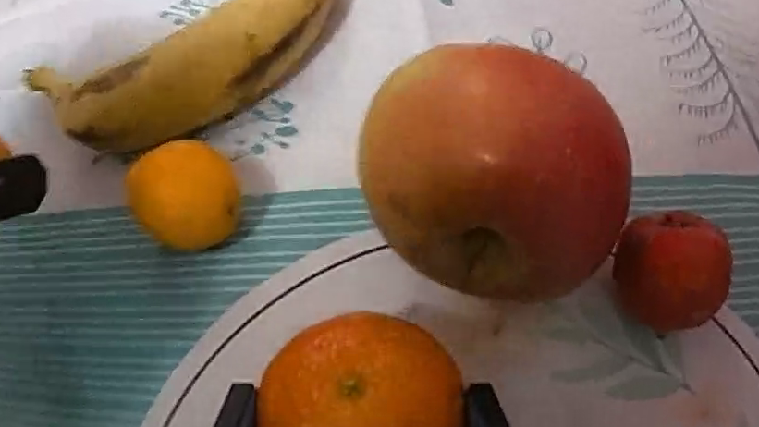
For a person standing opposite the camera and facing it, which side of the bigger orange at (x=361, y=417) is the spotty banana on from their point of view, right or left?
right
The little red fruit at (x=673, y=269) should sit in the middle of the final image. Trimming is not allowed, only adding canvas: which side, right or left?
right
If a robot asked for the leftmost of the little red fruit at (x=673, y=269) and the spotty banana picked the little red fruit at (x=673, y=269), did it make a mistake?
yes
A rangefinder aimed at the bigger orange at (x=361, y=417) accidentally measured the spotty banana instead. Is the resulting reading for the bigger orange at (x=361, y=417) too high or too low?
too high
